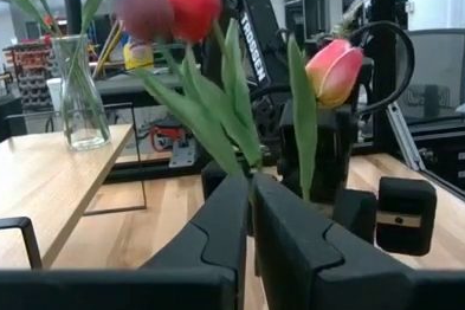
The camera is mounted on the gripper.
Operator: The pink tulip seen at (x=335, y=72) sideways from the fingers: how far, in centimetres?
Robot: Right by 8.0 cm.
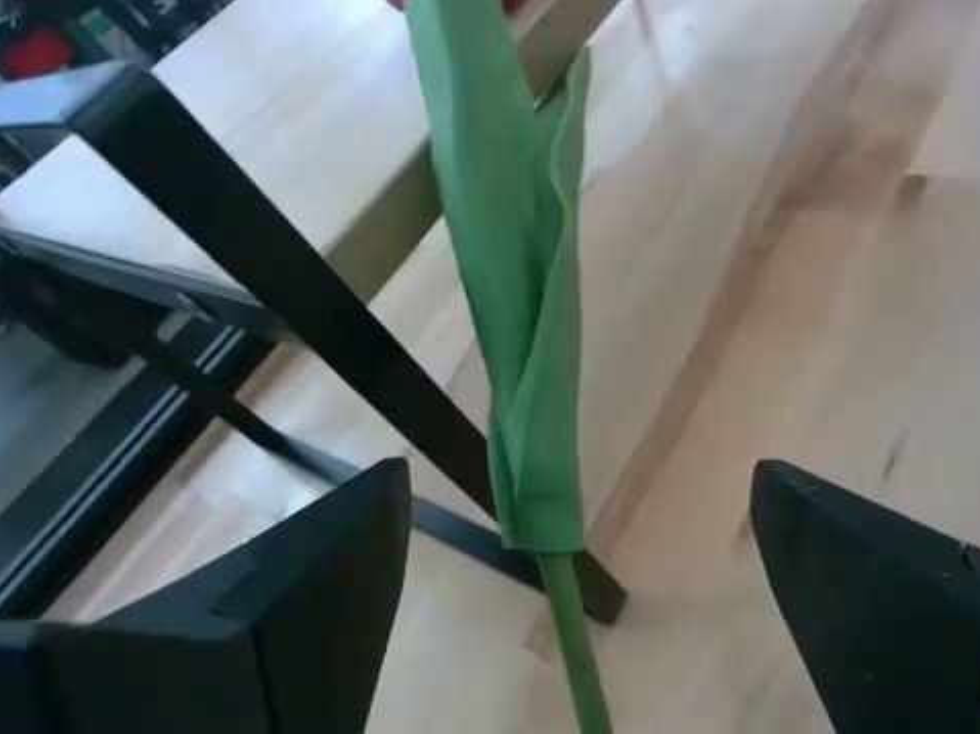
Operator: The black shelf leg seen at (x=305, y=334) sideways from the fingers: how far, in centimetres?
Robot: Left by 4.4 cm.
